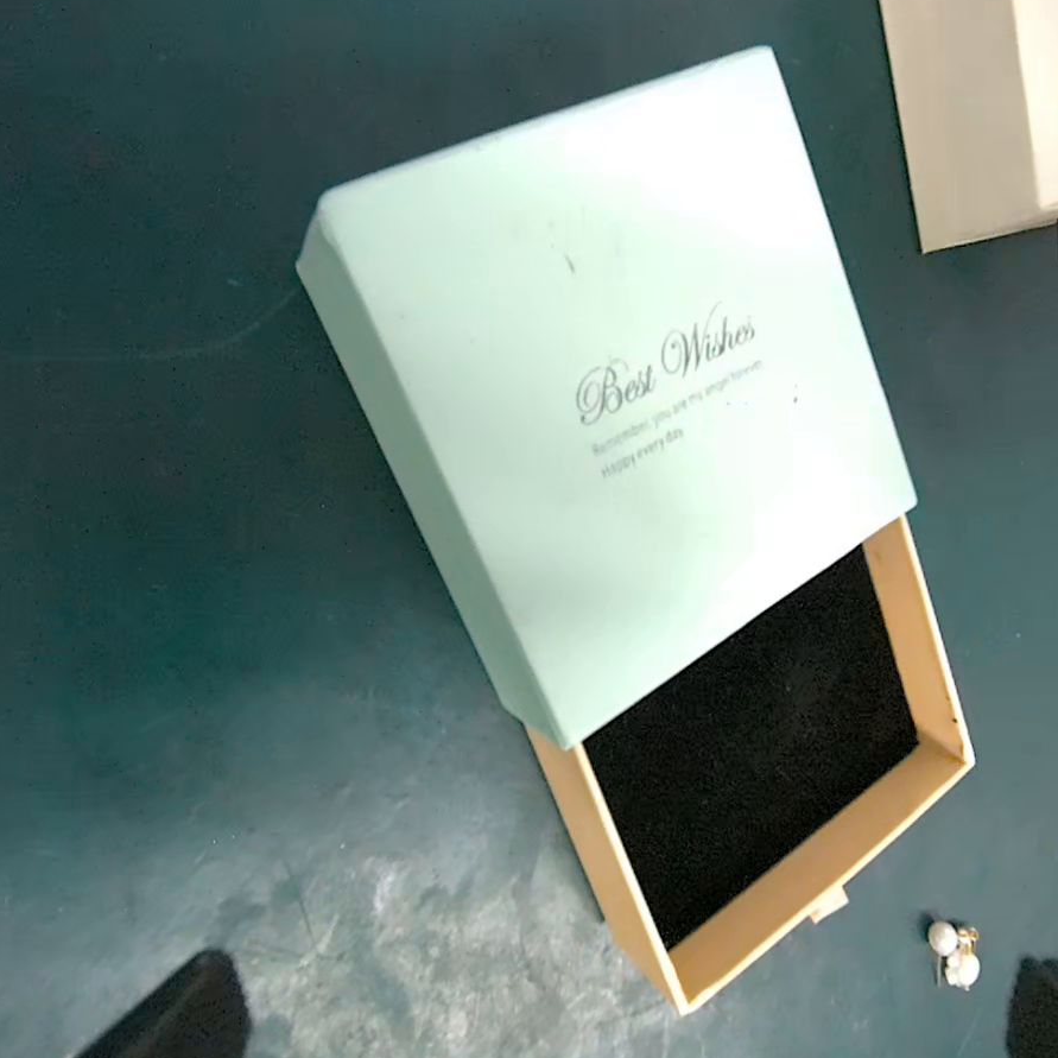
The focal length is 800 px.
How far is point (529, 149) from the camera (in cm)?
12.4
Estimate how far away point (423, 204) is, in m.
0.117
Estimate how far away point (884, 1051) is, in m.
0.218
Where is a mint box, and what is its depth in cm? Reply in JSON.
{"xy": [582, 301], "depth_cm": 12.9}
